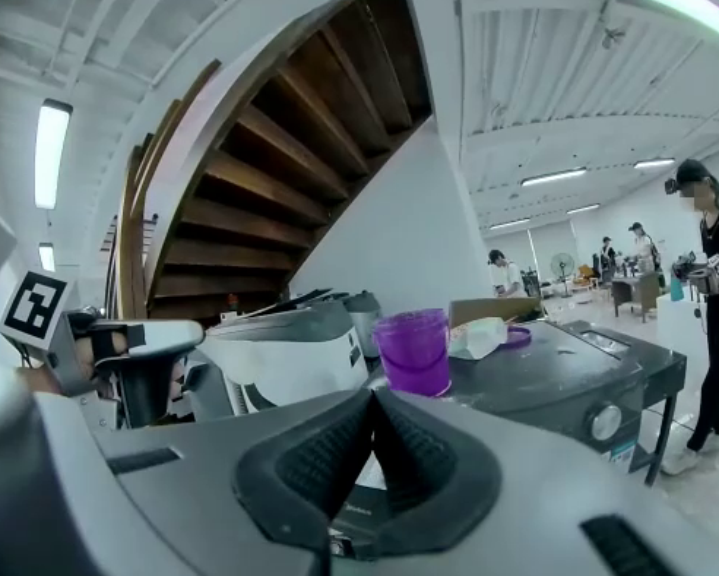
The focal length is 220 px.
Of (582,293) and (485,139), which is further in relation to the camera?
(582,293)

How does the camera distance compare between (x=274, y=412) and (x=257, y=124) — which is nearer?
(x=274, y=412)

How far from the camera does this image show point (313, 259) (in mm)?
2030

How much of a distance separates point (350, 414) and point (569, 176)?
14.593 ft

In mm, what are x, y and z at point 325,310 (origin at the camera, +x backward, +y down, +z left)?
(-787, 81, 124)

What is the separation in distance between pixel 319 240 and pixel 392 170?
90.2 cm

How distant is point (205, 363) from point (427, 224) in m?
1.670

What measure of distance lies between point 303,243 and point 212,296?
86.0 cm

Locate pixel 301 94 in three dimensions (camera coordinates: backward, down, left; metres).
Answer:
(-0.874, -0.961, 0.310)

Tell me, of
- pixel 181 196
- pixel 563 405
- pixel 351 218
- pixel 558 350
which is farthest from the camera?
pixel 351 218

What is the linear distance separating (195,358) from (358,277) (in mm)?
1381

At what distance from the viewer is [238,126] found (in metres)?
0.813

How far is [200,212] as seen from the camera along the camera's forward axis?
3.453ft

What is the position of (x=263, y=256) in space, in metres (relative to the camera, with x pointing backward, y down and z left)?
(-1.777, -0.259, 0.804)

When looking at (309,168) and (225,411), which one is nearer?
(225,411)

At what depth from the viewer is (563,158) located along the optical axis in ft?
7.641

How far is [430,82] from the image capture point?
3.639 feet

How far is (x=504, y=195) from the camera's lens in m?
3.359

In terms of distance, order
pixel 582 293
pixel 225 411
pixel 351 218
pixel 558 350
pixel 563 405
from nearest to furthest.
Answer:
1. pixel 563 405
2. pixel 558 350
3. pixel 225 411
4. pixel 351 218
5. pixel 582 293

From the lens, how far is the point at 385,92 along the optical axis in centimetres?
120.8

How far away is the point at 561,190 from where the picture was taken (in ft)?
10.108

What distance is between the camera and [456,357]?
577 mm

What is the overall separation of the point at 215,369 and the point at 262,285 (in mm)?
1423
